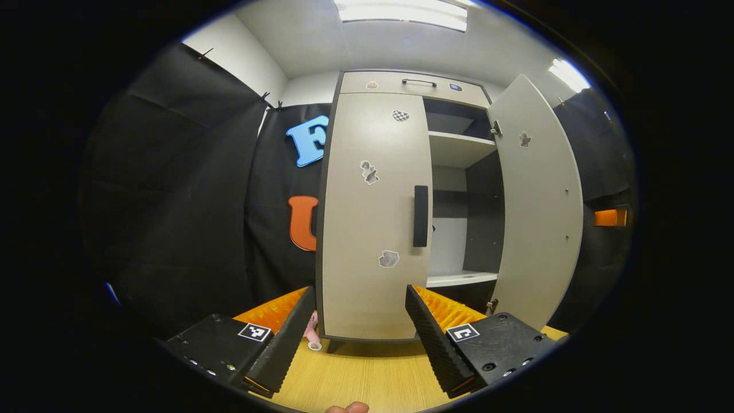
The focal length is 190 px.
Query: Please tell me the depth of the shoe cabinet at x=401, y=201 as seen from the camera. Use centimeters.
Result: 38.1 centimeters
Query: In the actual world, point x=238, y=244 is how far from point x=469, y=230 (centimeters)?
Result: 100.2 centimeters
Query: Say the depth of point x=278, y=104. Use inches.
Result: 35.5 inches
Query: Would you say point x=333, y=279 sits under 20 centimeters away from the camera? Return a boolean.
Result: false
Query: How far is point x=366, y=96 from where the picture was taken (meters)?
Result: 0.409 meters
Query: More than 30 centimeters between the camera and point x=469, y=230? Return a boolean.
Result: true
